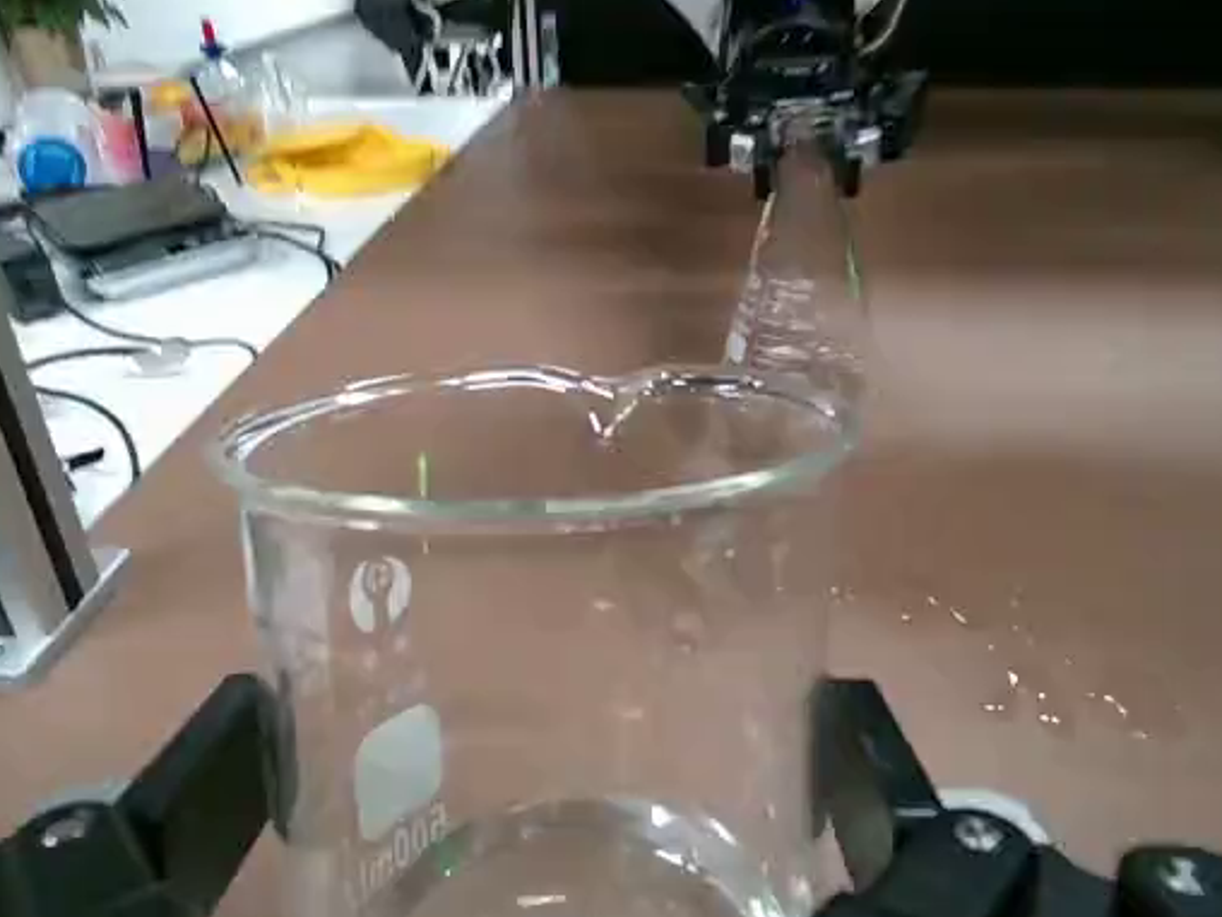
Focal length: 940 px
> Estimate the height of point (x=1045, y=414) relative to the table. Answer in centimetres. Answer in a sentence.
Its height is 0.0 cm.
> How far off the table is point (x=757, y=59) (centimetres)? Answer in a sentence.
It's 20.1 cm up.
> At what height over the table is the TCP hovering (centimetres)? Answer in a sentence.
The drop is 15.9 cm.
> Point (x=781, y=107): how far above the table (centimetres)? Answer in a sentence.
Its height is 18.0 cm.
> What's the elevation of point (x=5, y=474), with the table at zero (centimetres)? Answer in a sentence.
It's 8.6 cm up.
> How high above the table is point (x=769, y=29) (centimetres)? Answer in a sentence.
It's 21.4 cm up.
